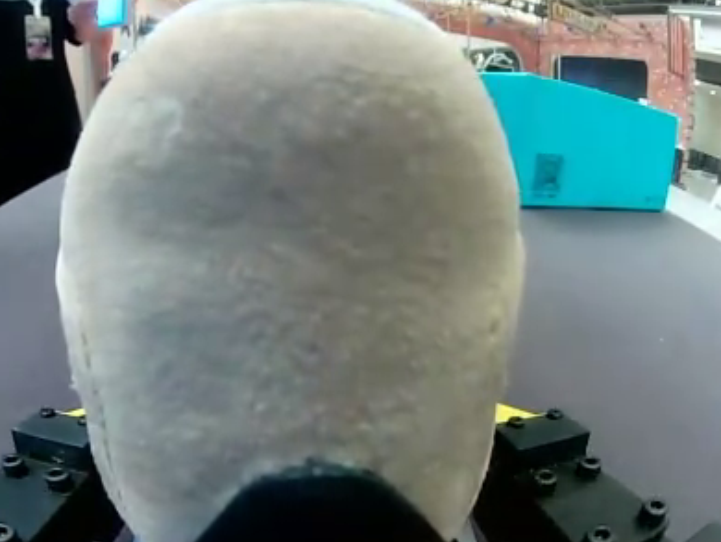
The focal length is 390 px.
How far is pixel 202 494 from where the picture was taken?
45 mm

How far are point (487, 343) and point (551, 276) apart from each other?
0.747 ft

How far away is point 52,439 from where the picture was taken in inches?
2.19

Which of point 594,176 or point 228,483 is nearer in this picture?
point 228,483

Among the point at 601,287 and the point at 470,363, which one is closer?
the point at 470,363

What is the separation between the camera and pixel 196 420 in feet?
0.15

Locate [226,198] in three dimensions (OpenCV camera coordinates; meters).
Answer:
(-0.016, -0.009, 0.044)

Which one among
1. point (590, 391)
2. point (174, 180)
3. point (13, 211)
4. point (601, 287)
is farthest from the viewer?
point (13, 211)

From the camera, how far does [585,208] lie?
41.1cm

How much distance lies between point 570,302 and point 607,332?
34 mm

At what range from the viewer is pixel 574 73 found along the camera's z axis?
4580 millimetres

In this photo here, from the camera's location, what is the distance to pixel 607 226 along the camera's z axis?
14.17 inches

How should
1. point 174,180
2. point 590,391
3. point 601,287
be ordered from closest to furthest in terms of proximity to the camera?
point 174,180 < point 590,391 < point 601,287

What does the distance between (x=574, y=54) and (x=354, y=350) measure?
639.6 centimetres

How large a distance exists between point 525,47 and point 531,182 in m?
5.65

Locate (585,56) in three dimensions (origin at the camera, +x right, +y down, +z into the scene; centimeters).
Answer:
(348.0, -305.4, 443.4)

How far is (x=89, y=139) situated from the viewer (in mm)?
44

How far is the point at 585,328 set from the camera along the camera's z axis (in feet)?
0.64

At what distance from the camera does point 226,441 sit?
0.04 m

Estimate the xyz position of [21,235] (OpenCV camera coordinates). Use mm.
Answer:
(-321, -30, 266)

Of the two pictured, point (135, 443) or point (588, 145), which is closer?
point (135, 443)
